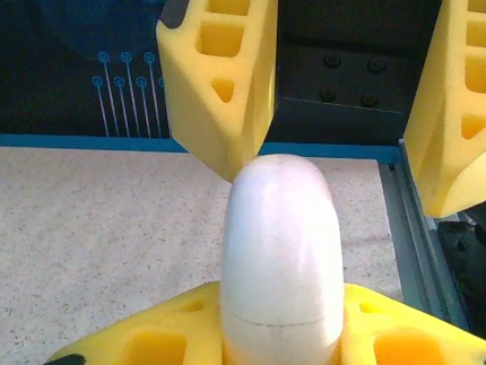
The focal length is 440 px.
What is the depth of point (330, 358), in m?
0.066
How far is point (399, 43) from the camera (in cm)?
15.0
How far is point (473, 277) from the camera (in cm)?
38.6
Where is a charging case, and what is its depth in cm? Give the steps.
Pixel: (283, 298)
Edges: (219, 287), (344, 287)
Size in the image = 344 - 219 = 125 px
Physical size ≈ 1.9 cm
Distance = focal length * physical size / size in the image = 440 * 1.9 / 125 = 6.7 cm
